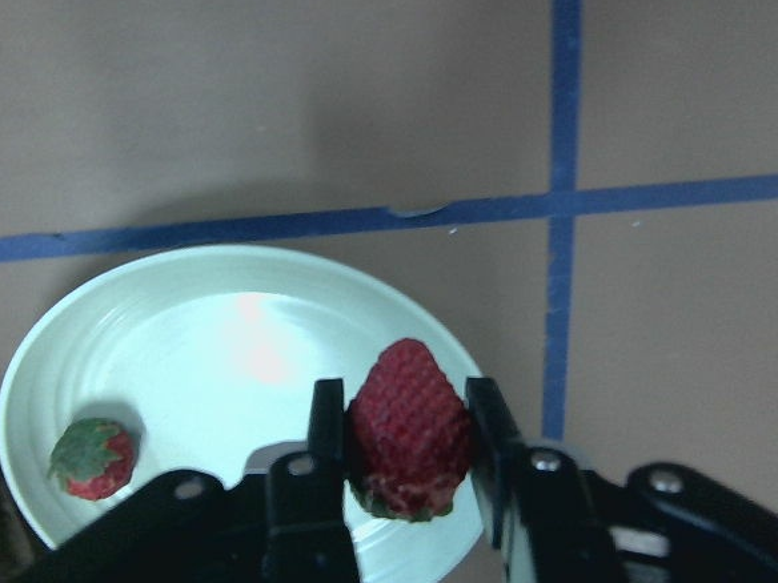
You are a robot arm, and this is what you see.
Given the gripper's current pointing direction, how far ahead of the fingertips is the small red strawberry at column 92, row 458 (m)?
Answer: Close to 0.073 metres.
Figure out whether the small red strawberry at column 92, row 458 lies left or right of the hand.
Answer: Left, as far as I can tell.
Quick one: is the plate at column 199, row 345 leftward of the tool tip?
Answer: Yes
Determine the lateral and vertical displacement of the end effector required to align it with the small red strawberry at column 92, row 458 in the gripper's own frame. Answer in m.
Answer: Shift 0.119 metres left and 0.055 metres down.
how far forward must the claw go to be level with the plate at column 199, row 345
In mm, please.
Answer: Around 81 millimetres forward.
